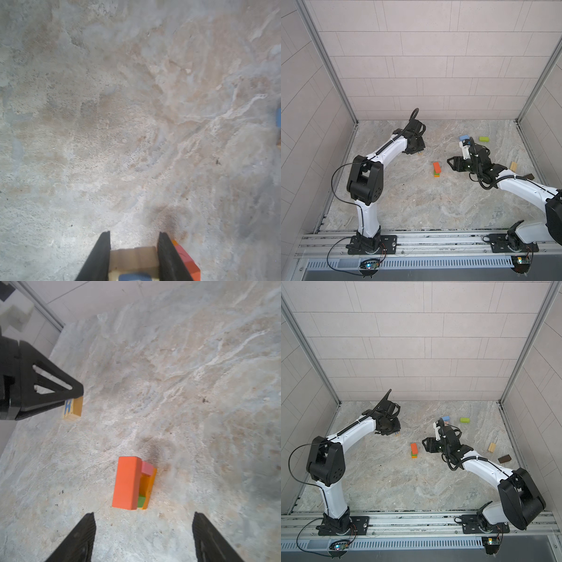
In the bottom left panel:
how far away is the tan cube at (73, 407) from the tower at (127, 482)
approx. 11.8 centimeters
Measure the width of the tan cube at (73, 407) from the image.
approx. 2.4 centimeters
